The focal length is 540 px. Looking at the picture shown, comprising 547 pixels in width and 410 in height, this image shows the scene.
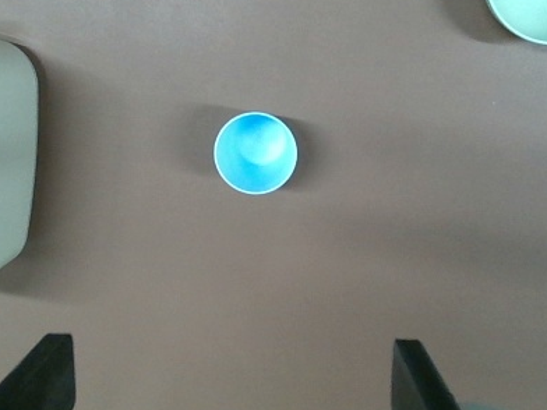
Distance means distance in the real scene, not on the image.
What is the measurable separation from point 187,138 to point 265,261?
0.534 feet

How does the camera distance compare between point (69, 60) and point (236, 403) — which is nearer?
point (69, 60)

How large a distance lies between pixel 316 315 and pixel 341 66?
0.283 m

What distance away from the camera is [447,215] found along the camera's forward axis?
0.593 meters

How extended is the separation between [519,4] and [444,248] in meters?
0.265

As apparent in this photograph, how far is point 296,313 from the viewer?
2.077ft

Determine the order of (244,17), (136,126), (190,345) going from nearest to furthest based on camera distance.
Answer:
(244,17)
(136,126)
(190,345)

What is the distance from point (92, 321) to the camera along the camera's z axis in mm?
646

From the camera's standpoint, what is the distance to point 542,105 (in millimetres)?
555

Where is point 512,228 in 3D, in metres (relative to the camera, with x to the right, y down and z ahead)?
(0.261, 0.024, 0.594)

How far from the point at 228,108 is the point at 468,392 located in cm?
43.3

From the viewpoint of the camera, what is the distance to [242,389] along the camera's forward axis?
0.664 m

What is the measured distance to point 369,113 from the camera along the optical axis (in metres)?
0.566

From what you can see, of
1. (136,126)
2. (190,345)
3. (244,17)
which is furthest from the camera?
(190,345)

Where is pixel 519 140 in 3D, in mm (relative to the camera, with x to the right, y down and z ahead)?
(259, -69, 567)

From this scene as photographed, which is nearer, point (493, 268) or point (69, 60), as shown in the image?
point (69, 60)

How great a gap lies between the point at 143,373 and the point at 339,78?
41.6 cm

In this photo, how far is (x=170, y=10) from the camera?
54.3 centimetres

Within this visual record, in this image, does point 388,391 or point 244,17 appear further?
point 388,391

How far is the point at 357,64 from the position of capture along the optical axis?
0.552 metres

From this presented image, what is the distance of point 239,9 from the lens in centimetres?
54.0

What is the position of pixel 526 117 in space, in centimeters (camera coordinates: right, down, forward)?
(26.5, -9.1, 56.0)

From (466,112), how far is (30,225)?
1.633 ft
